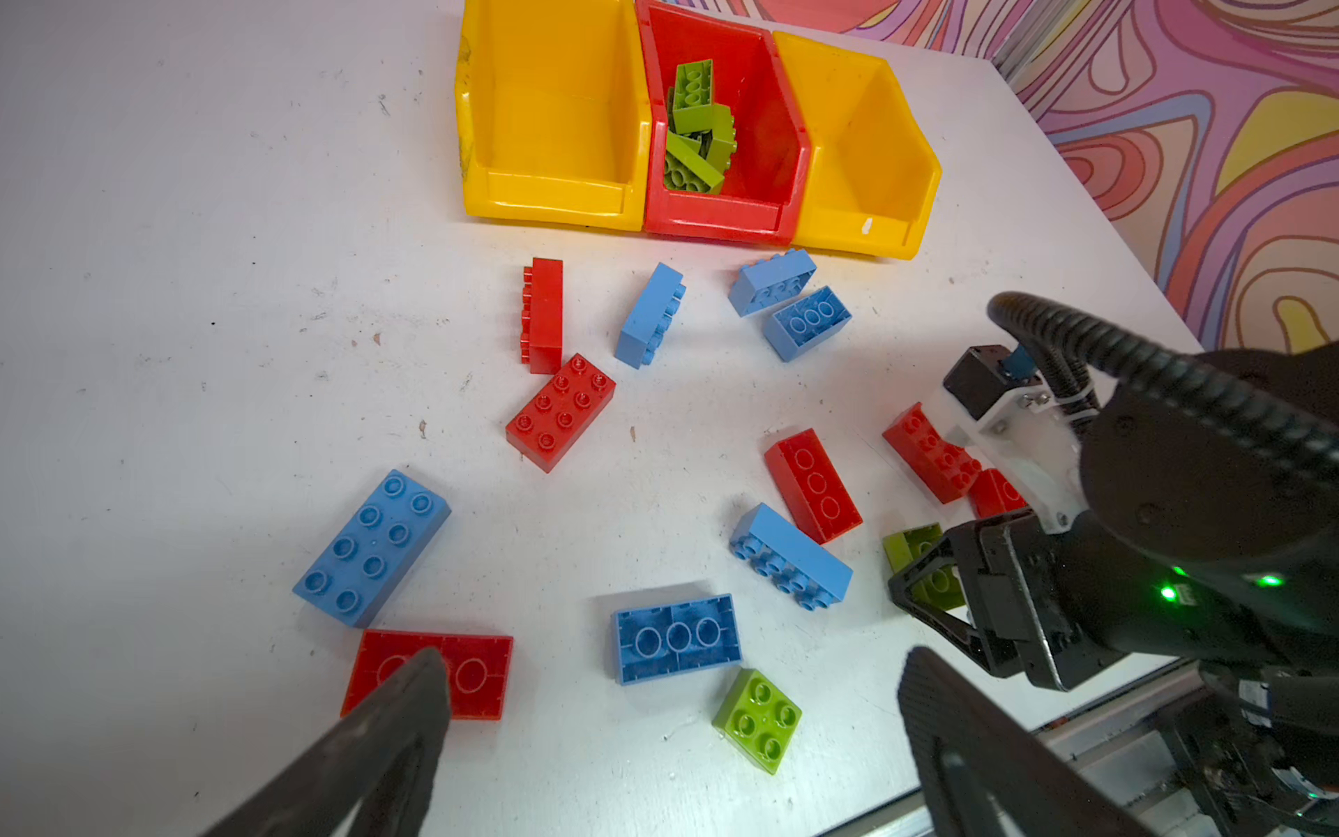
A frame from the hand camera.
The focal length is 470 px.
### Toward the blue brick @ column 789, row 556 in the image: is the small green brick @ column 758, row 720 moved up or down? Answer in JSON.
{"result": "up"}

### Hey, can you tell me if the small green brick @ column 758, row 720 is narrower than 8 cm? Answer in JSON.
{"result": true}

